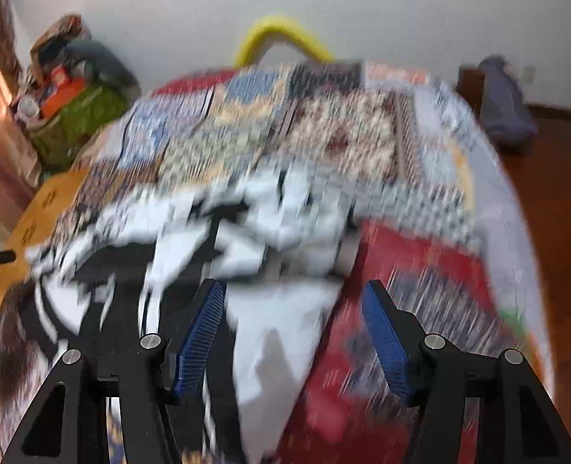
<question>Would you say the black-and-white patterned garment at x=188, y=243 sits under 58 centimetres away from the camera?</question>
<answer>yes</answer>
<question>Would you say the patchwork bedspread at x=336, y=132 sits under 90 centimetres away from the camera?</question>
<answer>yes</answer>
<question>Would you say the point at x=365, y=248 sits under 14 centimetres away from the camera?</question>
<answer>no</answer>
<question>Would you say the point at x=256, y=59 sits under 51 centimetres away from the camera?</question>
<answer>no</answer>
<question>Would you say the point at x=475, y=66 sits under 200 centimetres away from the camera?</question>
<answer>yes</answer>
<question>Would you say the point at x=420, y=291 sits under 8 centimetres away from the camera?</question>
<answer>no</answer>
